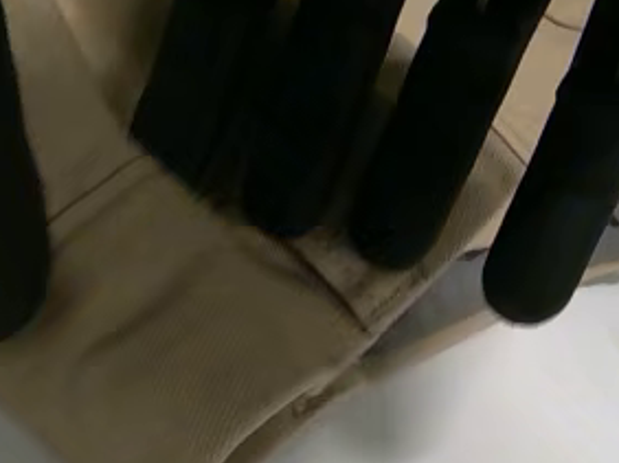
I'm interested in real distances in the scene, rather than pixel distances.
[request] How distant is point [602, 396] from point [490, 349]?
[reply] approximately 4 centimetres
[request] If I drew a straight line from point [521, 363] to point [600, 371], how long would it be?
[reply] approximately 4 centimetres
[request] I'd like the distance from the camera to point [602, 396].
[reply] approximately 23 centimetres
